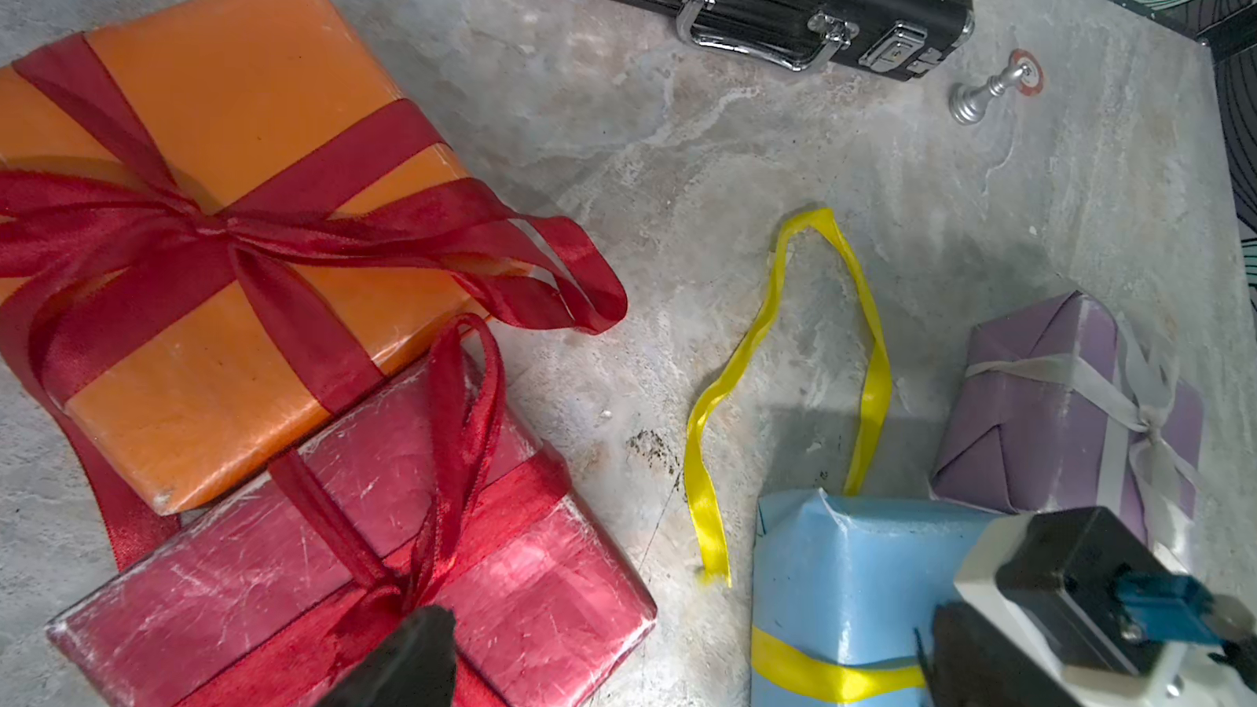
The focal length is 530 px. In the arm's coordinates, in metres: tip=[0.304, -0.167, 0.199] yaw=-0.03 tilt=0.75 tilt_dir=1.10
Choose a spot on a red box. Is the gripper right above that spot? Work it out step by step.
Red box: pixel (552, 605)
Spot straight below the gripper: (579, 525)
Error right in the image ≈ -0.009 m
Error up in the image ≈ -0.025 m
Image right, in the arm's axes = (cos(yaw), sin(yaw)) = (cos(-0.03), sin(-0.03)) = (1.000, -0.030)
Image up, in the arm's axes = (-sin(yaw), cos(yaw)) = (0.030, 1.000)
Move = error right × image right + error up × image up = -0.009 × (1.000, -0.030) + (-0.025) × (0.030, 1.000) = (-0.010, -0.025) m
Goal = tip + move = (0.304, -0.167) + (-0.010, -0.025) = (0.294, -0.192) m
Length of the move = √((-0.010)² + (-0.025)²) = 0.027 m
Lined up (within 0.02 m)? 0.027 ≥ 0.02, so no
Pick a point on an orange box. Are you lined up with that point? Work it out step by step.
Orange box: pixel (243, 71)
Spot straight below the gripper: (579, 525)
Error right in the image ≈ -0.123 m
Error up in the image ≈ 0.148 m
Image right, in the arm's axes = (cos(yaw), sin(yaw)) = (cos(-0.03), sin(-0.03)) = (1.000, -0.030)
Image up, in the arm's axes = (-sin(yaw), cos(yaw)) = (0.030, 1.000)
Move = error right × image right + error up × image up = -0.123 × (1.000, -0.030) + 0.148 × (0.030, 1.000) = (-0.119, 0.152) m
Goal = tip + move = (0.304, -0.167) + (-0.119, 0.152) = (0.185, -0.015) m
Length of the move = √((-0.119)² + 0.152²) = 0.193 m
Lined up (within 0.02 m)? 0.193 ≥ 0.02, so no
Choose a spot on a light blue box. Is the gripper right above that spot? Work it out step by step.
Light blue box: pixel (855, 562)
Spot straight below the gripper: (579, 525)
Error right in the image ≈ 0.125 m
Error up in the image ≈ -0.022 m
Image right, in the arm's axes = (cos(yaw), sin(yaw)) = (cos(-0.03), sin(-0.03)) = (1.000, -0.030)
Image up, in the arm's axes = (-sin(yaw), cos(yaw)) = (0.030, 1.000)
Move = error right × image right + error up × image up = 0.125 × (1.000, -0.030) + (-0.022) × (0.030, 1.000) = (0.124, -0.026) m
Goal = tip + move = (0.304, -0.167) + (0.124, -0.026) = (0.428, -0.193) m
Length of the move = √(0.124² + (-0.026)²) = 0.127 m
Lined up (within 0.02 m)? 0.127 ≥ 0.02, so no
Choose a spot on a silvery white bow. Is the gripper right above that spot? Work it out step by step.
Silvery white bow: pixel (1134, 396)
Spot straight below the gripper: (579, 525)
Error right in the image ≈ 0.343 m
Error up in the image ≈ 0.052 m
Image right, in the arm's axes = (cos(yaw), sin(yaw)) = (cos(-0.03), sin(-0.03)) = (1.000, -0.030)
Image up, in the arm's axes = (-sin(yaw), cos(yaw)) = (0.030, 1.000)
Move = error right × image right + error up × image up = 0.343 × (1.000, -0.030) + 0.052 × (0.030, 1.000) = (0.345, 0.042) m
Goal = tip + move = (0.304, -0.167) + (0.345, 0.042) = (0.649, -0.125) m
Length of the move = √(0.345² + 0.042²) = 0.348 m
Lined up (within 0.02 m)? 0.348 ≥ 0.02, so no
